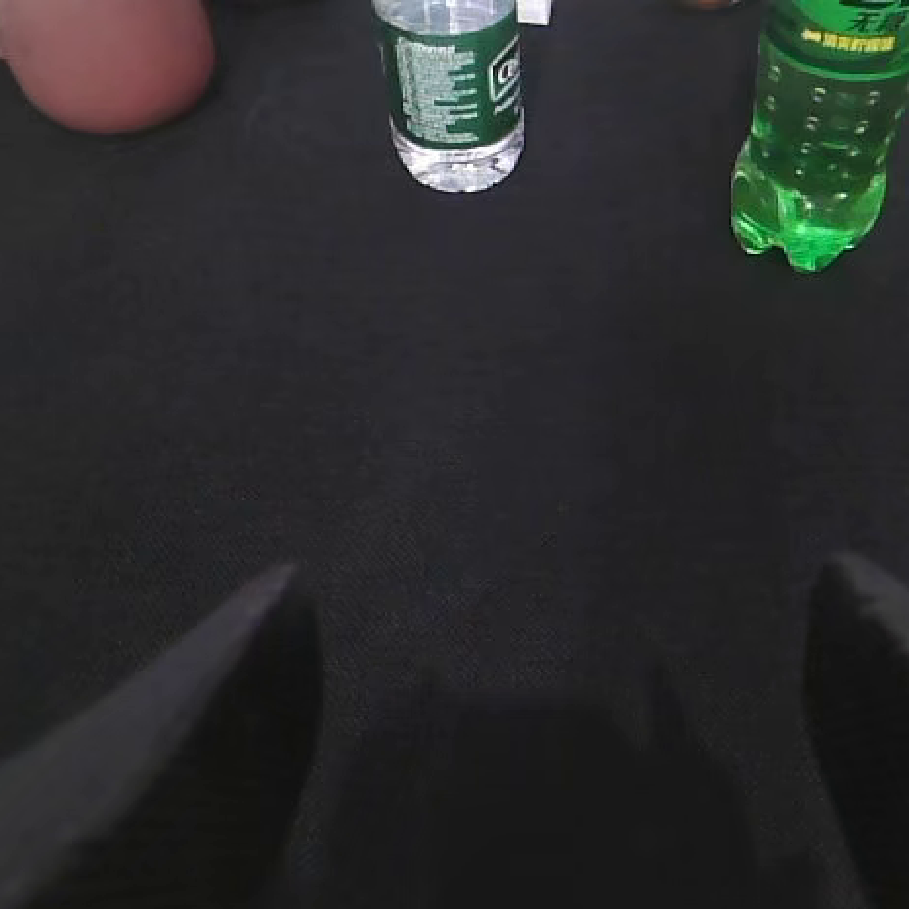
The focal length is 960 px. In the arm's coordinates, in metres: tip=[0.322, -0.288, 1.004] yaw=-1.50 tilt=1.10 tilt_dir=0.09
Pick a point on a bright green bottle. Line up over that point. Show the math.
Bright green bottle: pixel (831, 122)
Going straight down, the gripper lands at: (586, 893)
Offset right in the image ≈ 0.080 m
Offset up in the image ≈ 0.194 m
Image right, in the arm's axes = (cos(yaw), sin(yaw)) = (cos(-1.50), sin(-1.50)) = (0.071, -0.997)
Image up, in the arm's axes = (-sin(yaw), cos(yaw)) = (0.997, 0.071)
Move = offset right × image right + offset up × image up = 0.080 × (0.071, -0.997) + 0.194 × (0.997, 0.071) = (0.199, -0.066) m
Goal = tip + move = (0.322, -0.288) + (0.199, -0.066) = (0.521, -0.354) m
Distance to move = √(0.199² + (-0.066)²) = 0.210 m
Lined up before the move (within 0.02 m)? 0.210 ≥ 0.02, so no
